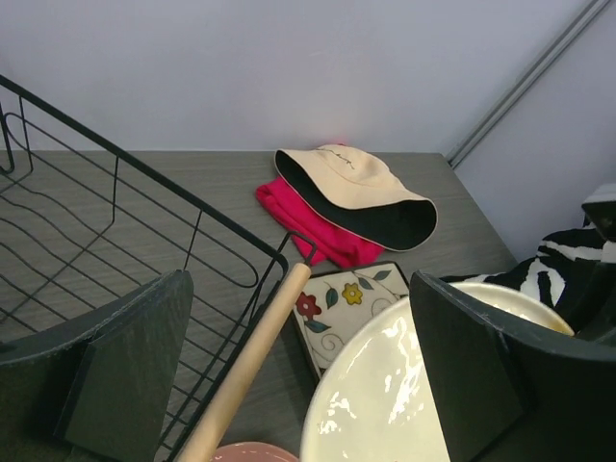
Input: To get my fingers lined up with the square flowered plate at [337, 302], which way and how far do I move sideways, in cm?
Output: I'd say 4.5 centimetres to the right.
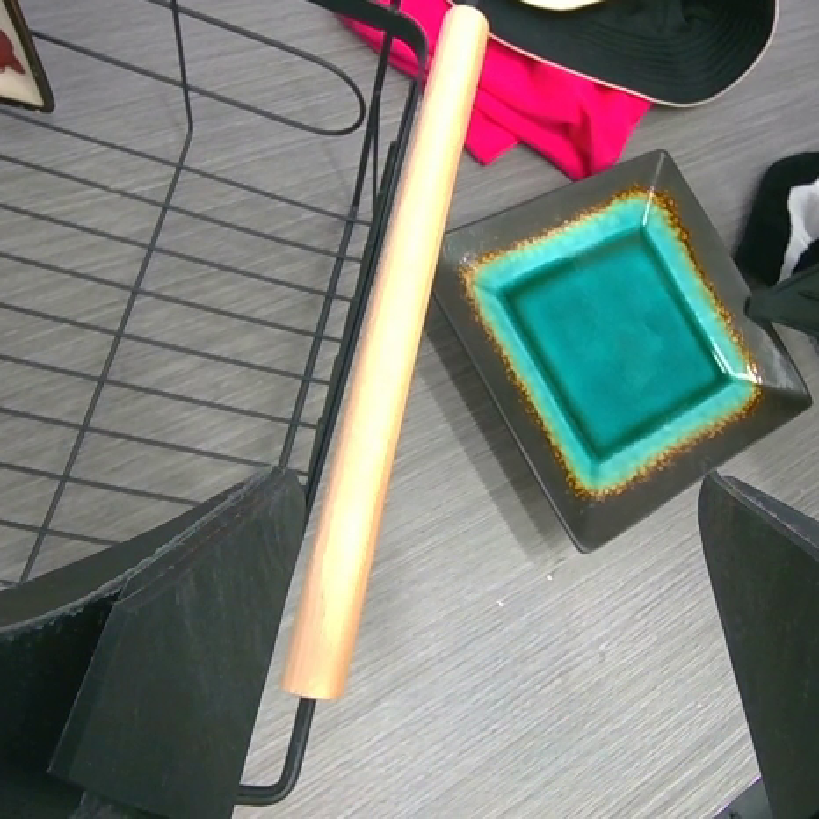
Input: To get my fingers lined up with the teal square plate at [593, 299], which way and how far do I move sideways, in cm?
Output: I'd say 5.6 centimetres to the right.
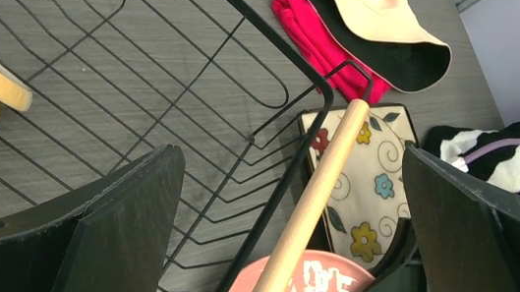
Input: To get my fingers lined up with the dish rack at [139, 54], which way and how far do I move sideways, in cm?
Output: I'd say 18.5 centimetres to the left.
